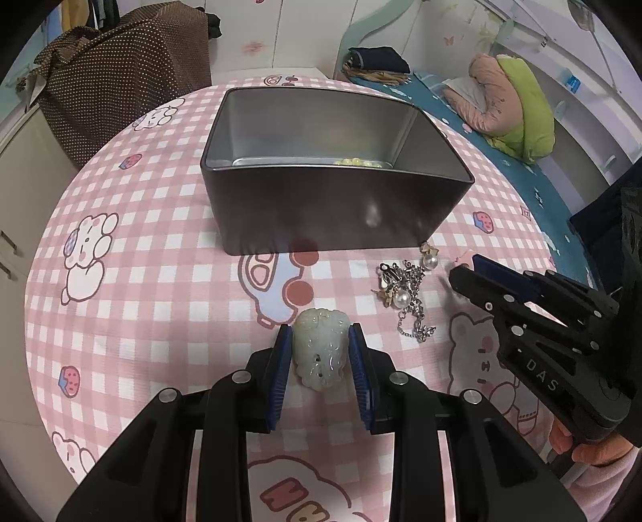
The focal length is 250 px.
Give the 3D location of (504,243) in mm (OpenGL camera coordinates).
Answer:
(182, 25, -199)

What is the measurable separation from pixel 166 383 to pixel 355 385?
10.0 cm

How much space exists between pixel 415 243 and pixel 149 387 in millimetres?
196

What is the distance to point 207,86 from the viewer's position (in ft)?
2.483

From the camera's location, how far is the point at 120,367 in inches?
3.99

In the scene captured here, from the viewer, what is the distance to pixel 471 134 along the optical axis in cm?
98.0

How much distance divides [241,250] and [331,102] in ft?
0.406

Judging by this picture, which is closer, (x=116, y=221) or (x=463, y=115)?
(x=116, y=221)

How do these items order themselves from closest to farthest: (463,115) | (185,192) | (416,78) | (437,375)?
(437,375)
(185,192)
(463,115)
(416,78)

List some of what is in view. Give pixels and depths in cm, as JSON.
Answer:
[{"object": "pink checked tablecloth", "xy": [160, 281], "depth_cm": 13.1}]

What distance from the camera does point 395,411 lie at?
0.222 feet

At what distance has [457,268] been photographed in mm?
146

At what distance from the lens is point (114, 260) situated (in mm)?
130

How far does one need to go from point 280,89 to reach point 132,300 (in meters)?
0.170

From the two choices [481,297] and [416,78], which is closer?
[481,297]

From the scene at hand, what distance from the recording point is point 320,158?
201mm

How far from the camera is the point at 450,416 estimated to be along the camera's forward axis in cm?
6.4

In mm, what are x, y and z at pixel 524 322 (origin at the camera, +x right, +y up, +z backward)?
(103, -27, -94)
